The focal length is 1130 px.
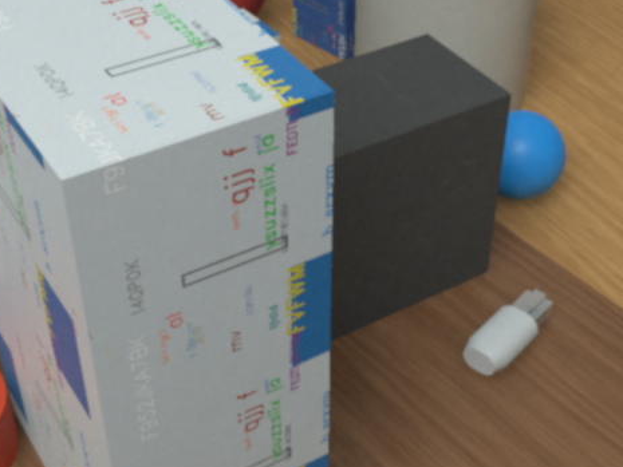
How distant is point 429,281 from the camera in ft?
1.47

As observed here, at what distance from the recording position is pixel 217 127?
0.24 m

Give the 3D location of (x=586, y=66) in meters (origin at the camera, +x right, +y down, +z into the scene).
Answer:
(0.147, -0.089, 0.600)

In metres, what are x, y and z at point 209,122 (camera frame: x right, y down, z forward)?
(-0.022, -0.024, 0.243)

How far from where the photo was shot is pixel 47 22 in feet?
0.91

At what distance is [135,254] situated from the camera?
0.25 m

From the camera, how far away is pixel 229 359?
0.942 ft

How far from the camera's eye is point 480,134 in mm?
415

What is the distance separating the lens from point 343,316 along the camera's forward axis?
43.1cm

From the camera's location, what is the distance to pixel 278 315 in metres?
0.29

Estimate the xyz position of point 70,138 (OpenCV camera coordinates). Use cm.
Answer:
(-5.0, -2.0, 23.9)

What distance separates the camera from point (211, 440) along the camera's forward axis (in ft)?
0.99
